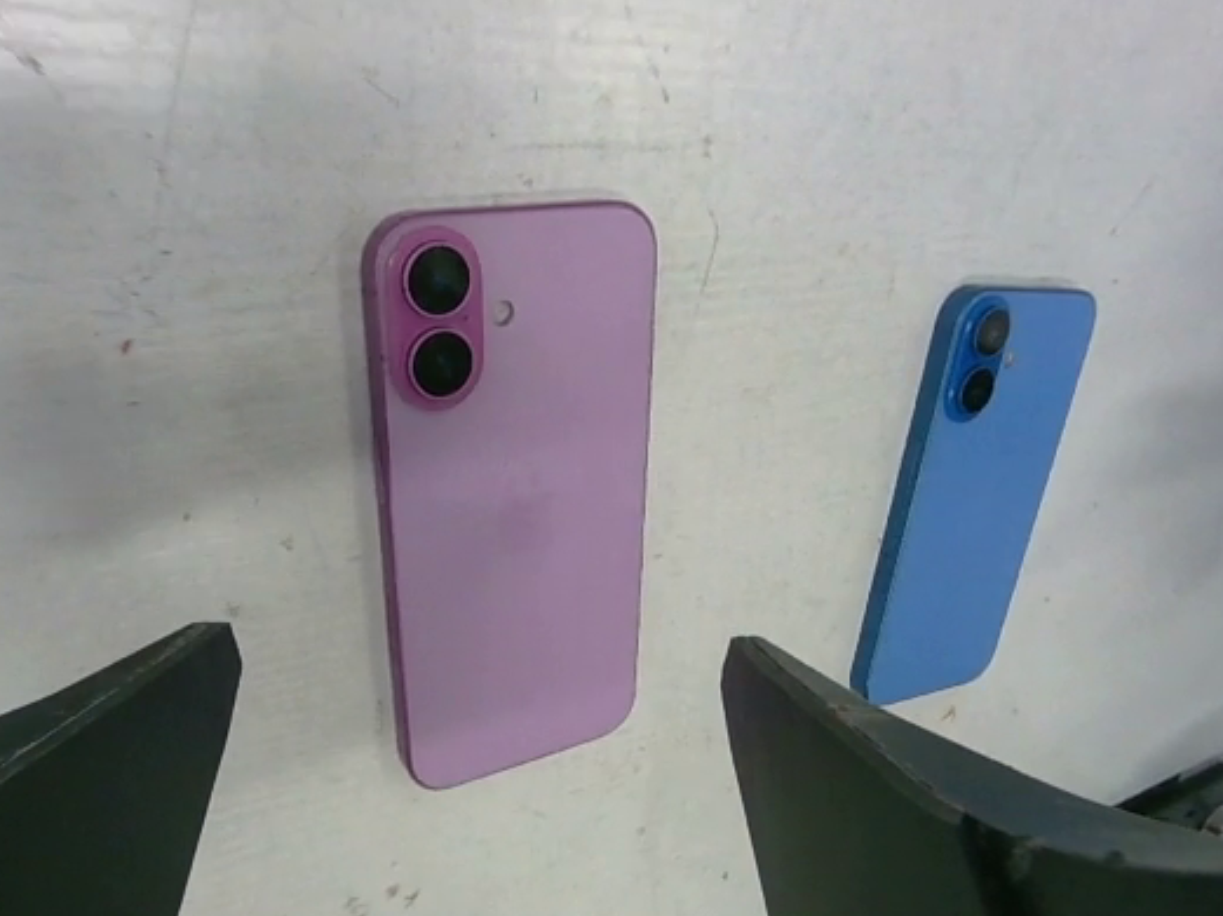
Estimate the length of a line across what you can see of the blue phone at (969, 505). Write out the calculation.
Actual size ≈ 14.5 cm
Edge pixels: (922, 695), (1024, 287)
Size in pixels = √((1024 − 922)² + (695 − 287)²) = 421 px
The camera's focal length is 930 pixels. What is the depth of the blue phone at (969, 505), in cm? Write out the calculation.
Depth = focal length × actual size / size in pixels = 930 × 14.5 / 421 = 32.0 cm
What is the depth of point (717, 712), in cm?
29.9
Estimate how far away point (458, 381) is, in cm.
20.3
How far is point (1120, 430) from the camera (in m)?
0.349
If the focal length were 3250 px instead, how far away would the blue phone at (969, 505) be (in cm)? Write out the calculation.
Depth = focal length × actual size / size in pixels = 3250 × 14.5 / 421 = 111.9 cm
